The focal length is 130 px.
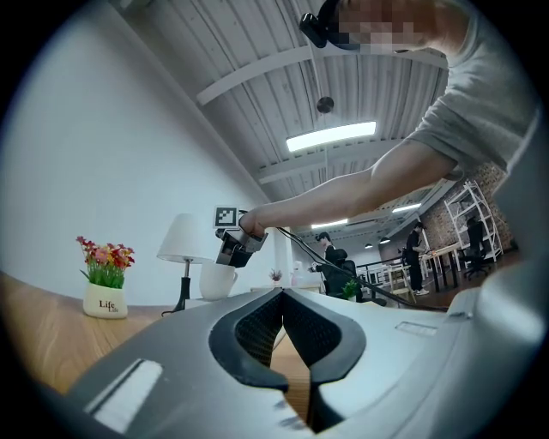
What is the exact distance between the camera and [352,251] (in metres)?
4.080

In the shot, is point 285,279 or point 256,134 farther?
point 285,279

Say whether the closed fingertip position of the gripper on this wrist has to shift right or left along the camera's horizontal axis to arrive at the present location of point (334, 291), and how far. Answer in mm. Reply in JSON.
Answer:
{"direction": "right", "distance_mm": 662}

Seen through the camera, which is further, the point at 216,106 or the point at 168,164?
the point at 216,106

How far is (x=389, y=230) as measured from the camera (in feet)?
12.777

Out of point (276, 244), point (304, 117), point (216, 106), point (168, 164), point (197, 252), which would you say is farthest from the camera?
point (276, 244)

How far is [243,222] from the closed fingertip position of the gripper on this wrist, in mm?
239

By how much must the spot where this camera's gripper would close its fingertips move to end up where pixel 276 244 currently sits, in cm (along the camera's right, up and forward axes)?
(-1.4, -54.8, 294.6)

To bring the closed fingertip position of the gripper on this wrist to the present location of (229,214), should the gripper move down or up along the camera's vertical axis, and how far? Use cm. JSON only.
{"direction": "up", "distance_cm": 6.6}

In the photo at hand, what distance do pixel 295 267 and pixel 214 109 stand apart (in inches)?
143.67

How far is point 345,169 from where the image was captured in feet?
8.356

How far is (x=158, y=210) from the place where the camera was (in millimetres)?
801

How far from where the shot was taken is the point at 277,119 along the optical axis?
63.85 inches

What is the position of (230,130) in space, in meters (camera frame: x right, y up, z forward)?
(-0.713, 1.367, 1.695)

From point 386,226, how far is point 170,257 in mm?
5673

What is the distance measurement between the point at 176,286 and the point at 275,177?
2242mm

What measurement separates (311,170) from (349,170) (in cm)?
103.9

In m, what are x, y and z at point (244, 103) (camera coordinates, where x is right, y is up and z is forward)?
(-0.429, 1.566, 1.365)

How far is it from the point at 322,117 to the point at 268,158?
1170 mm

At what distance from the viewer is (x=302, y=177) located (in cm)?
277.4

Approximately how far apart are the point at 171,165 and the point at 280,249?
2602 mm

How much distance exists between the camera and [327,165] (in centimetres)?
199.8

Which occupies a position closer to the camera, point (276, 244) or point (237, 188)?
point (237, 188)

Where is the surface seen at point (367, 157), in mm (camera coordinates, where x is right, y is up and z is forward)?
(1610, 1112, 1898)

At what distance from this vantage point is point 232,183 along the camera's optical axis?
5.971 feet

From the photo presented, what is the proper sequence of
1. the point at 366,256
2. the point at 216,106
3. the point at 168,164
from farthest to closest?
1. the point at 366,256
2. the point at 216,106
3. the point at 168,164

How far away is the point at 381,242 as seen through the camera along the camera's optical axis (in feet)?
12.757
